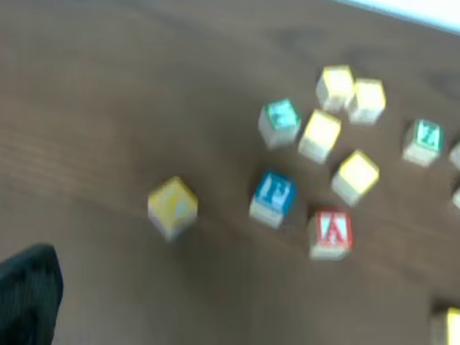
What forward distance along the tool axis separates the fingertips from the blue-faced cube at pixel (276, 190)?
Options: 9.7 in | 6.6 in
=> 9.7 in
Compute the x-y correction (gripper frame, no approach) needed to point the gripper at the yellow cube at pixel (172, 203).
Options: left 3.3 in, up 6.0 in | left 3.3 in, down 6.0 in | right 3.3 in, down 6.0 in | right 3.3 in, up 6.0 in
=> left 3.3 in, down 6.0 in
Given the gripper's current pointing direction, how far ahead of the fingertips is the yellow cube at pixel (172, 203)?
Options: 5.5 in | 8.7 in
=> 8.7 in
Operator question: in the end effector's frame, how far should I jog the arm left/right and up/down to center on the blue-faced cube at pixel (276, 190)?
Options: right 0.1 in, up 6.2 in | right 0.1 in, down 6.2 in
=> right 0.1 in, down 6.2 in
